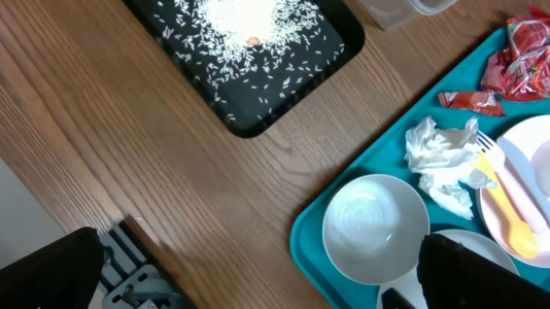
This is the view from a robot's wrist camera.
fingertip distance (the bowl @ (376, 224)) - 34.5 centimetres
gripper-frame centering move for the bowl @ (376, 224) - right by 13.8 centimetres, then down by 20.8 centimetres
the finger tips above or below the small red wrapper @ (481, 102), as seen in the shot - below
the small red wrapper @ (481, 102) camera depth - 39.5 centimetres
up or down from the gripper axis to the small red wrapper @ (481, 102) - down
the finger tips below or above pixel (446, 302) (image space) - above
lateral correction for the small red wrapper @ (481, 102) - right
